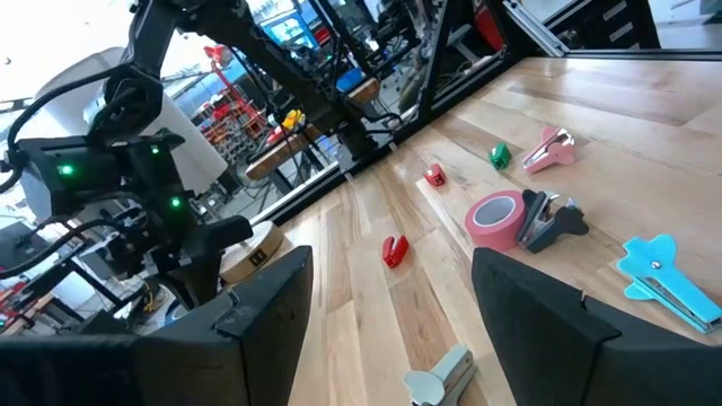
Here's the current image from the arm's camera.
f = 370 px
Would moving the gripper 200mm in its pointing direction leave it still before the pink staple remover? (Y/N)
Y
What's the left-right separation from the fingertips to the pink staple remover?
Right 189mm
